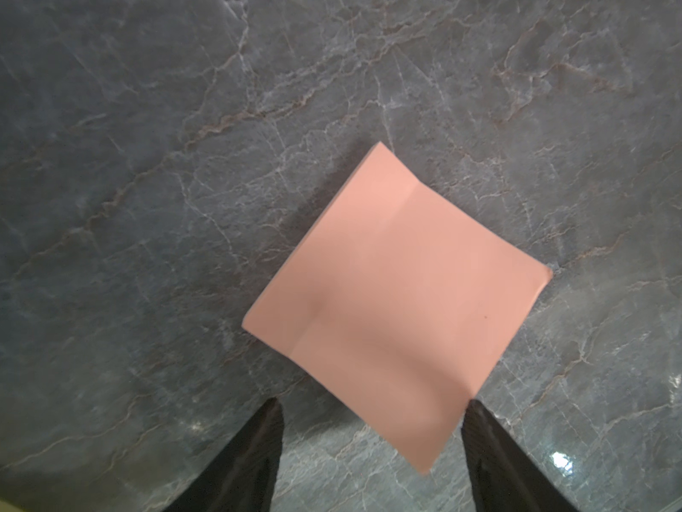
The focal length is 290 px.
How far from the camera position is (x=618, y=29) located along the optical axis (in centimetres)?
12.8

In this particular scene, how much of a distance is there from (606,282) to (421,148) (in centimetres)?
12.2

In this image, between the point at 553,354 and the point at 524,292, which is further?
the point at 553,354

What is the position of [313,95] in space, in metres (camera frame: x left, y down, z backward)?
(0.010, -0.056, -0.106)

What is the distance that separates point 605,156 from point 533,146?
0.045m

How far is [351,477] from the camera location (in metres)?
0.119

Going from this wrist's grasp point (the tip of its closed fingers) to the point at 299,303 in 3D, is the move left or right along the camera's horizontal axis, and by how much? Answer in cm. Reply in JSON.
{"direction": "left", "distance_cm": 2.4}

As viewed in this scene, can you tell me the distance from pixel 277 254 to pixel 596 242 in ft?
0.515

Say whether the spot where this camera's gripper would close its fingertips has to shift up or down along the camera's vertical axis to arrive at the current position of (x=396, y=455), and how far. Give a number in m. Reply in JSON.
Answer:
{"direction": "down", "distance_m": 0.031}

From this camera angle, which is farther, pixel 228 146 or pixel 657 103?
pixel 657 103

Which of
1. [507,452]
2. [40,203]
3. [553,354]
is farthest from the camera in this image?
[553,354]

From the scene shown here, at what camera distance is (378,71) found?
0.360ft

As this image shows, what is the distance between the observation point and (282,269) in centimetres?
10.7

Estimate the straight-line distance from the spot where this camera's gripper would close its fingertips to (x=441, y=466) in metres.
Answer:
0.063

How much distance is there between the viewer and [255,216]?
10.6 cm

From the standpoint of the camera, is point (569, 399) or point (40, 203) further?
point (569, 399)

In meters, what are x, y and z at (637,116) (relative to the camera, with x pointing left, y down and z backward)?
(-0.156, -0.069, -0.134)

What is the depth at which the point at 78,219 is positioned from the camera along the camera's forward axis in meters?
0.097

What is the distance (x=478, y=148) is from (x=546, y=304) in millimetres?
79

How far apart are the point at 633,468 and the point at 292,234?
0.748ft

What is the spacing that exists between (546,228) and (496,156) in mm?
42

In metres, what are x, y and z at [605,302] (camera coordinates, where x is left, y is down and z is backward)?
(-0.141, 0.023, -0.138)

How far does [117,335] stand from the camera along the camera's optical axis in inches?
3.99

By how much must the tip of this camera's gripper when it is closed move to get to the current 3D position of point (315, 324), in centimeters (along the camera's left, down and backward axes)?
(1.8, -2.7, -1.0)

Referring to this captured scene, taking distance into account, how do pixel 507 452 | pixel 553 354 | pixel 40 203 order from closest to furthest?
pixel 507 452
pixel 40 203
pixel 553 354

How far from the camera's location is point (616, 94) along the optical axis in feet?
0.429

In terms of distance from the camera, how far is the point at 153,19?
97 mm
